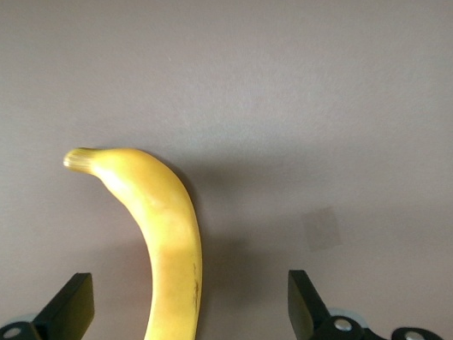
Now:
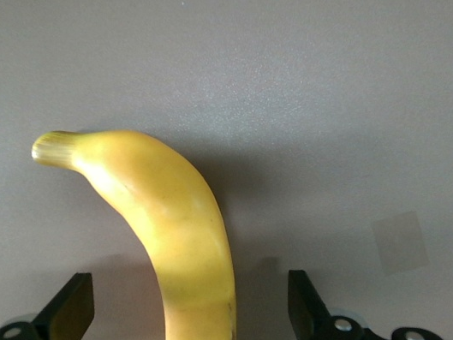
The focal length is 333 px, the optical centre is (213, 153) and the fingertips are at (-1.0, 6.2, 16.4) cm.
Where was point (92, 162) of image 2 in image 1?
[106, 170]
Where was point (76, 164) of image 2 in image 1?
[95, 171]
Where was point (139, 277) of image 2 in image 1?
[136, 251]
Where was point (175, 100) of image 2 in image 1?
[164, 126]
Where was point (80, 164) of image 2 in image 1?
[97, 171]
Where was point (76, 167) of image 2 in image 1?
[94, 173]
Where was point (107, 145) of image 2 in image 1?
[116, 159]
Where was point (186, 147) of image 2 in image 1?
[170, 159]
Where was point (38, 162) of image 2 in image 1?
[68, 168]
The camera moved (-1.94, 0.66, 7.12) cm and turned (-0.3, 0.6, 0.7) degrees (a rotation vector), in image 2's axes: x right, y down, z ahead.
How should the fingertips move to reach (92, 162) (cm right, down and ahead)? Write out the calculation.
Same point in image 1: (106, 170)
Lens distortion: small
Corrected for the turn = (106, 170) rotated by (0.3, -0.6, -0.7) degrees = (102, 170)
Disparity in x = 102 - 92 = 10 px
Pixels from centre = 102 - 213 = -111 px
Depth = (focal length * move right - pixels from centre * move ahead) / disparity = (333 * (-1.94) - (-111) * 7.12) / 10 = (-646.02 - (-790.32)) / 10 = 144.3 / 10 = 14.4 cm
Right of the camera = (x - centre x) * depth / focal length = (92 - 213) * 14.4 / 333 = -5.2 cm
Down from the camera = (y - centre y) * depth / focal length = (162 - 153) * 14.4 / 333 = 0.4 cm
Offset = (right, down, depth) - fingertips = (-5.2, 0.4, 14.4) - (-1.0, 6.2, 16.4) = (-4.2, -5.8, -2.0) cm
Between the fingers? no
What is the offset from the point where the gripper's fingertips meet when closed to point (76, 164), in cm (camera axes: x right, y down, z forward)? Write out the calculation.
Same point in image 1: (95, 171)
Lens distortion: small
Corrected for the turn = (95, 171) rotated by (0.3, -0.6, -0.7) degrees = (91, 171)
Disparity in x = 91 - 76 = 15 px
Pixels from centre = 91 - 213 = -122 px
Depth = (focal length * move right - pixels from centre * move ahead) / disparity = (333 * (-1.94) - (-122) * 7.12) / 15 = (-646.02 - (-868.64)) / 15 = 222.62 / 15 = 14.8 cm
Right of the camera = (x - centre x) * depth / focal length = (76 - 213) * 14.8 / 333 = -6.1 cm
Down from the camera = (y - centre y) * depth / focal length = (164 - 153) * 14.8 / 333 = 0.5 cm
Offset = (right, down, depth) - fingertips = (-6.1, 0.5, 14.8) - (-1.0, 6.2, 16.4) = (-5.1, -5.7, -1.6) cm
Between the fingers? no
